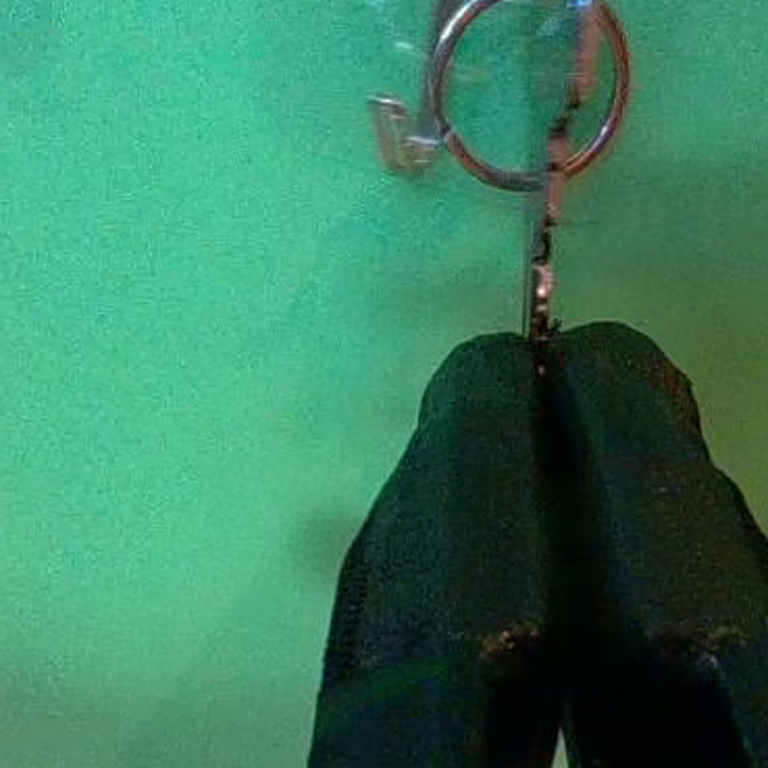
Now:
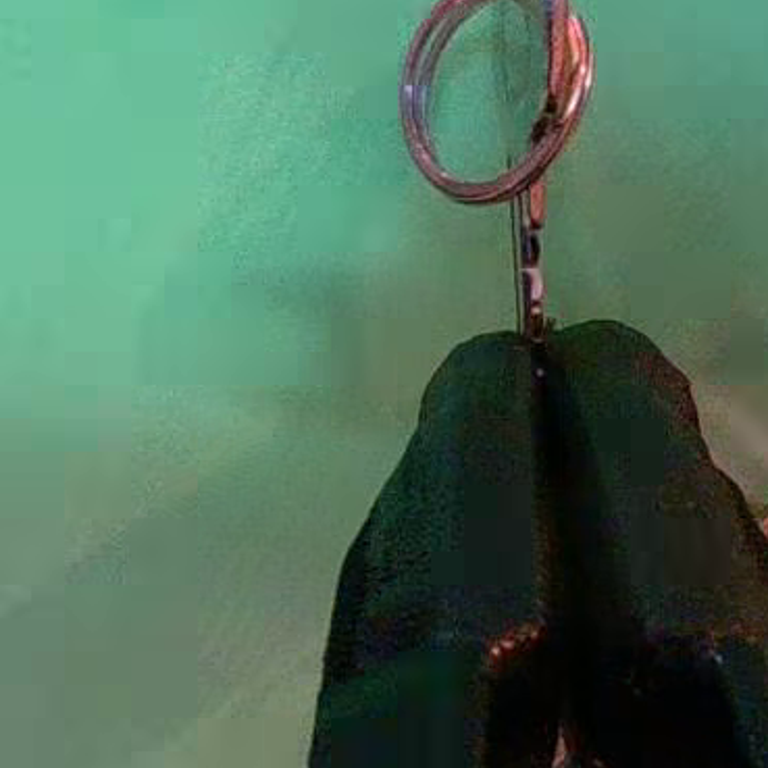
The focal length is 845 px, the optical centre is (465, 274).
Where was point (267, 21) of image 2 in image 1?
[390, 340]
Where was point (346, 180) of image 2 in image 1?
hidden
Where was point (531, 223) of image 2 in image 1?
moved
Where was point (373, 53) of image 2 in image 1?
hidden
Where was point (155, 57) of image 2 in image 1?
[303, 383]
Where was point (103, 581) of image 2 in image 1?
out of view
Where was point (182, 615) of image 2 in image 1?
out of view
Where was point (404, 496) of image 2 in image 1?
on the gripper
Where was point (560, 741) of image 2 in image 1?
on the gripper
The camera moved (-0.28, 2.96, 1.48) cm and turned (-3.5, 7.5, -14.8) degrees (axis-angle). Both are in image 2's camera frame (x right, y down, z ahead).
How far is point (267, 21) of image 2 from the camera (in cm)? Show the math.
Same point in image 1: (390, 340)
Lens distortion: small
Without the rotation = (390, 340) rotated by (3.5, -7.5, 14.8) degrees = (270, 253)
Shift in y = 253 - 21 = 232 px
Pixels from centre = 253 - 274 = -21 px
Depth = (focal length * move down - pixels from centre * move ahead) / shift = (845 * 2.96 - (-21) * 1.48) / 232 = (2501.2 - (-31.08)) / 232 = 2532.28 / 232 = 10.9 cm
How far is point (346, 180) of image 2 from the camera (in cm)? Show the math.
Same point in image 1: hidden, so can't triangulate
Estimated depth ≈ 11.0 cm
